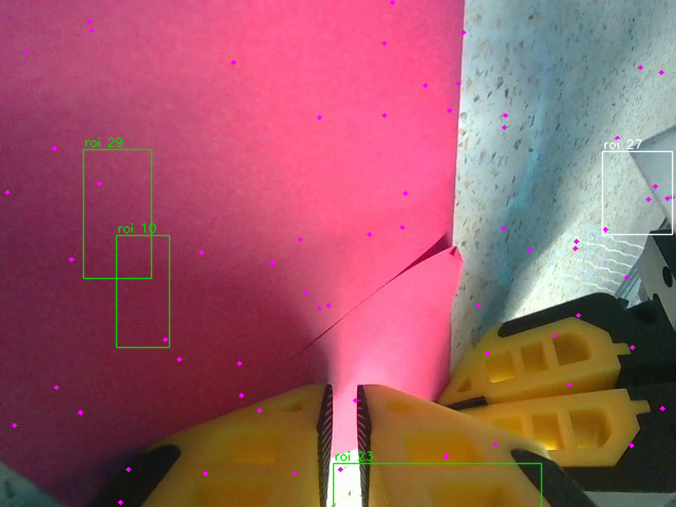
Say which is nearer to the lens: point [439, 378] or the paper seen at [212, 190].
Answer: the paper seen at [212, 190]
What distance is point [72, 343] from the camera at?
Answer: approx. 50 mm
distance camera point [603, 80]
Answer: approx. 163 mm
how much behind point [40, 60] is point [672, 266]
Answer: approx. 84 mm
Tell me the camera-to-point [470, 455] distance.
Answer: approx. 65 mm
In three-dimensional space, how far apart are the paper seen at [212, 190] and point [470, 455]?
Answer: approx. 56 mm
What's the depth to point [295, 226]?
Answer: approx. 69 mm
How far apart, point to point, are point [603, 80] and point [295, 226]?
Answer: approx. 161 mm
